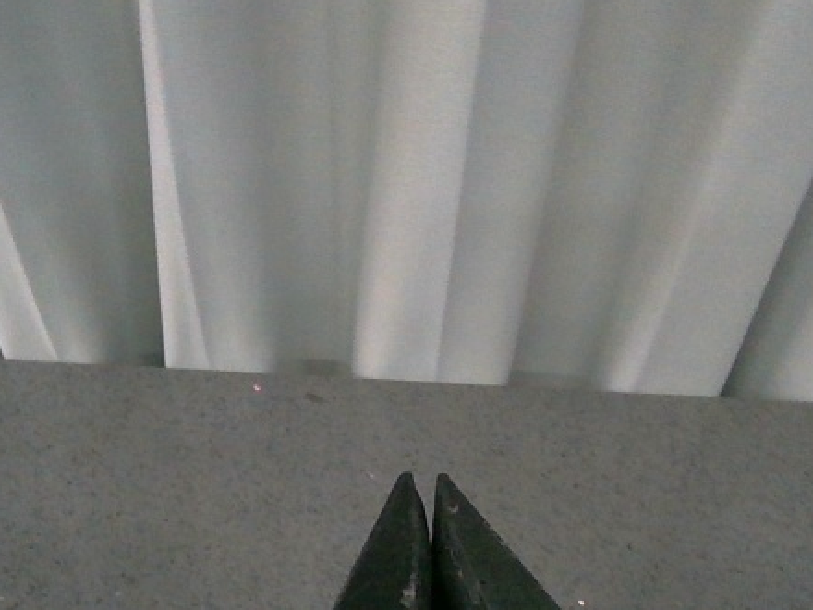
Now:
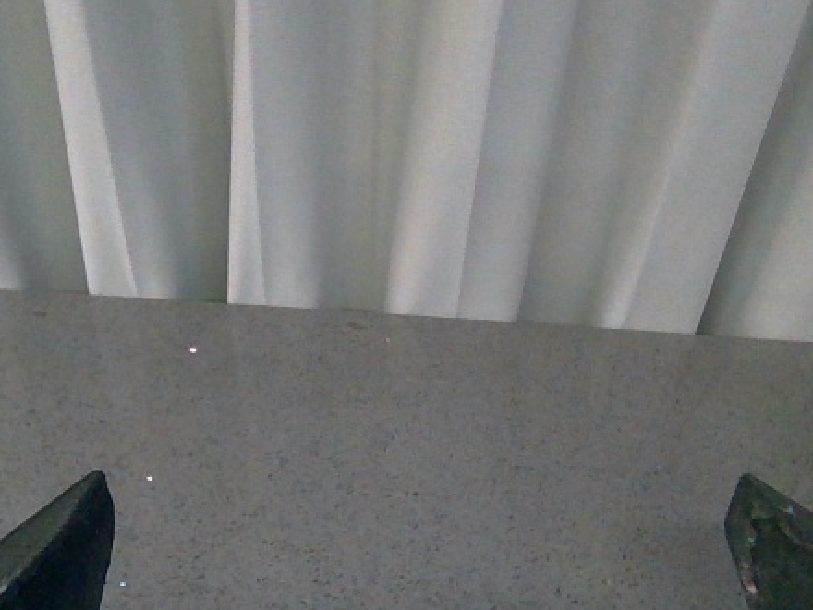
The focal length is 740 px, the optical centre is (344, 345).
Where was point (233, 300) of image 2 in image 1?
[170, 365]
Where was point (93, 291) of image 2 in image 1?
[5, 356]
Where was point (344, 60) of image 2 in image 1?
[287, 83]
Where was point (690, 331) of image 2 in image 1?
[713, 394]
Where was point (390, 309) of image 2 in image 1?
[357, 373]
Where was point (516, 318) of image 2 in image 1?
[507, 383]
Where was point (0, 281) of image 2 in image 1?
out of view
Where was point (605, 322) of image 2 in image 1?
[612, 385]
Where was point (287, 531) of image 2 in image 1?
out of view
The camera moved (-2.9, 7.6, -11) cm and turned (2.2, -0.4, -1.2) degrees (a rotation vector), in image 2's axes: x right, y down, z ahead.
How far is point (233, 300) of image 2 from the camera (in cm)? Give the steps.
Match in image 1: (170, 365)
Lens distortion: small
Corrected for the turn = (170, 365) rotated by (-2.2, 0.4, 1.2) degrees = (174, 390)
Disparity in y = 390 - 300 = 90 px
Pixels from centre = 390 - 345 = 45 px
Depth = (focal length * move down - pixels from centre * move ahead) / disparity = (740 * 7.6 - 45 * (-11)) / 90 = (5624 - (-495)) / 90 = 6119 / 90 = 68.0 cm
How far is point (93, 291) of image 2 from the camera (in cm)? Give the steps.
Match in image 1: (5, 356)
Lens distortion: small
Corrected for the turn = (5, 356) rotated by (-2.2, 0.4, 1.2) degrees = (10, 377)
Disparity in y = 377 - 291 = 86 px
Pixels from centre = 377 - 345 = 32 px
Depth = (focal length * move down - pixels from centre * move ahead) / disparity = (740 * 7.6 - 32 * (-11)) / 86 = (5624 - (-352)) / 86 = 5976 / 86 = 69.5 cm
